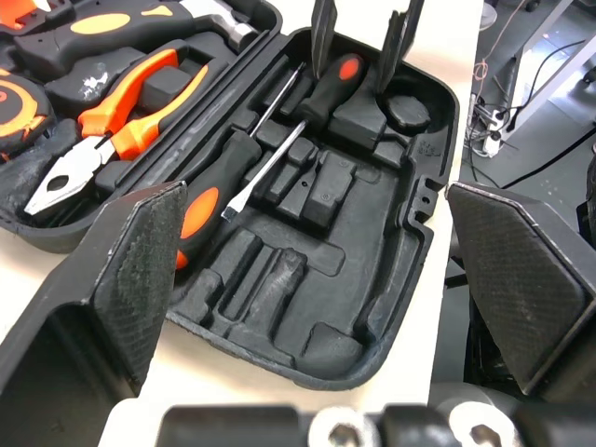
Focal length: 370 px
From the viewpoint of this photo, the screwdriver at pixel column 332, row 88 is 10.1 in away.
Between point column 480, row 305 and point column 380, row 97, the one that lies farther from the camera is point column 380, row 97.
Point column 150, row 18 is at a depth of 10.0 in.
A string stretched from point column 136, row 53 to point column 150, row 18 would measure 1.2 in.
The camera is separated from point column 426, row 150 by 9.9 in.
